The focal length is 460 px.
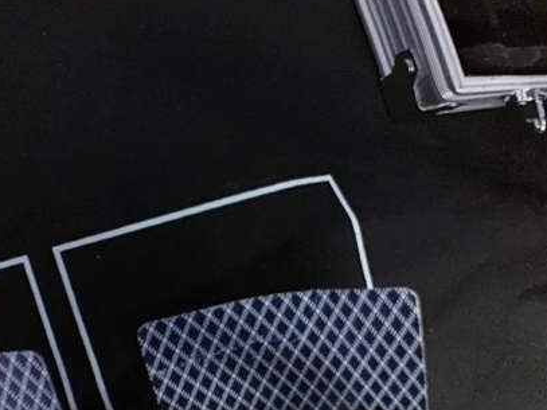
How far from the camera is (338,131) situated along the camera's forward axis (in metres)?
0.132

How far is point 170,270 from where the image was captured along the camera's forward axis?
0.106m

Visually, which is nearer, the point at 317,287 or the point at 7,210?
the point at 7,210

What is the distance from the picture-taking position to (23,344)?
0.296ft

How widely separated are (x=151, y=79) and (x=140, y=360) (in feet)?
0.228

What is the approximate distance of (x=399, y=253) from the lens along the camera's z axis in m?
0.133

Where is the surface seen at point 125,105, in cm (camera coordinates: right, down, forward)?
(-3.7, -2.5, 10.7)

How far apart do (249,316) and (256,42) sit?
0.075 meters

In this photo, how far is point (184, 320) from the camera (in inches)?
3.87

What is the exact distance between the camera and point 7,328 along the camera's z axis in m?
0.089

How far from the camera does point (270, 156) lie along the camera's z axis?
121mm

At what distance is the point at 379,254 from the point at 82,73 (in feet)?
0.310

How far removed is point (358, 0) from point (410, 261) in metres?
0.087

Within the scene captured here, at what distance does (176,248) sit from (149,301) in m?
0.014

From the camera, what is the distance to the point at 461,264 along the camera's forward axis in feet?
0.469

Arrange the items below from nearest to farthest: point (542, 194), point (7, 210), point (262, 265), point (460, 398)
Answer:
1. point (7, 210)
2. point (262, 265)
3. point (460, 398)
4. point (542, 194)

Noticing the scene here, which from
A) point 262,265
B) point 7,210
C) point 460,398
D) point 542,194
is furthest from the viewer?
point 542,194

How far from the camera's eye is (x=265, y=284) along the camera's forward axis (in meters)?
0.114

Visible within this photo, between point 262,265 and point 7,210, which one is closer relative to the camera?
point 7,210

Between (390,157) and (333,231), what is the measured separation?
0.034 meters

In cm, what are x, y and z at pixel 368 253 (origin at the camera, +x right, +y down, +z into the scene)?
(2.7, 1.4, 12.8)

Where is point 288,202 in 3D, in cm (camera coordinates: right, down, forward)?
(0.4, -0.1, 11.9)
